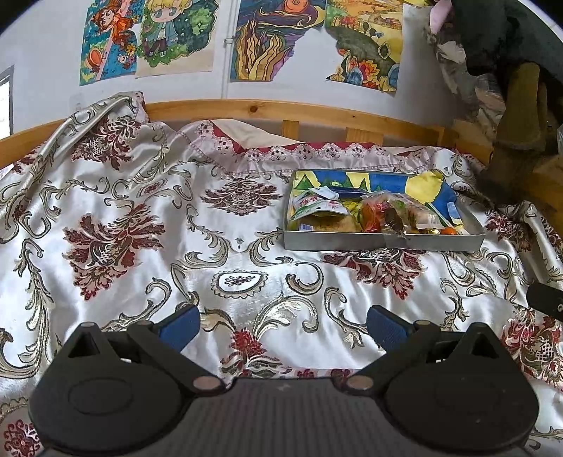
Query: Please estimate how far the spot at pixel (105, 227) lies from the spot at pixel (170, 307). (in cm)
Result: 20.4 cm.
Query: Tell me the distance from the camera to the spot at pixel (313, 203). (in cm)
Result: 41.2 cm.
Query: Work out how far the spot at pixel (220, 303) is from the spot at pixel (476, 154). (in cm)
Result: 76.6 cm.
Query: How far away from the viewer does the spot at pixel (476, 154) sit in cm?
Result: 57.1 cm.
Query: Distance from camera to the spot at pixel (404, 287) minus distance to the spot at pixel (220, 303): what is it in cm?
Result: 5.1 cm.
Query: Distance of the spot at pixel (105, 227) from the lens in cm?
Result: 32.2 cm.
Query: Need the closer of the spot at pixel (363, 176) and the spot at pixel (170, 307) to the camera.
Result: The spot at pixel (170, 307).
Query: distance the spot at pixel (313, 203) and the spot at pixel (363, 176)
(in cm)
Result: 21.5 cm.
